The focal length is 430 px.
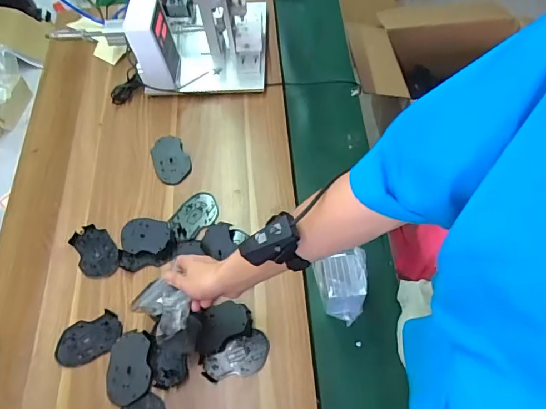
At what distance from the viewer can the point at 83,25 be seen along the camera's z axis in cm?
116.0

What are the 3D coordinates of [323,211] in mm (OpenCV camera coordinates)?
(57, 7, 481)

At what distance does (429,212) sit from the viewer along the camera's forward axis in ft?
1.411

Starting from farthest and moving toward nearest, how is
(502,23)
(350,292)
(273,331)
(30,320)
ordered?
(502,23) → (30,320) → (273,331) → (350,292)

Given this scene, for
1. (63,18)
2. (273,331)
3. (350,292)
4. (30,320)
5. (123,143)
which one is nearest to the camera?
(350,292)

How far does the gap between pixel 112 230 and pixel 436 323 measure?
0.644 m

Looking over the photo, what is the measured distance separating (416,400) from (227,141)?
0.617 meters

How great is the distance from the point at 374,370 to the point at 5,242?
0.756 meters

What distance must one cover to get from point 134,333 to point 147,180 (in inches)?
12.45

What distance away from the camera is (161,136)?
3.129 feet

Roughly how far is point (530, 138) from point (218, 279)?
0.407 meters

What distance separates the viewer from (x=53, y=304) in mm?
810

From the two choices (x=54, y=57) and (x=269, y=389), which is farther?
(x=54, y=57)

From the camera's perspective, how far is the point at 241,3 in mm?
973

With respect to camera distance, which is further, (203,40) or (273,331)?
(203,40)

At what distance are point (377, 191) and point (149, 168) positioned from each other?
1.995 ft

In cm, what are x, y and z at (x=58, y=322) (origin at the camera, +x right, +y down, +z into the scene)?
(-38.8, 21.3, 79.0)

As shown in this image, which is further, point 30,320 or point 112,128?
point 112,128

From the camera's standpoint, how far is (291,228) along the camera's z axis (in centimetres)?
48.1

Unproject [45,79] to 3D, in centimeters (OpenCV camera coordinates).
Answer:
(-54.0, -29.7, 102.9)

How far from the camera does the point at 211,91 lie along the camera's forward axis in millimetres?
1017

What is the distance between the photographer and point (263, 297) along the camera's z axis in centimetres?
75.7

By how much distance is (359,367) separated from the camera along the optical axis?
74.2cm
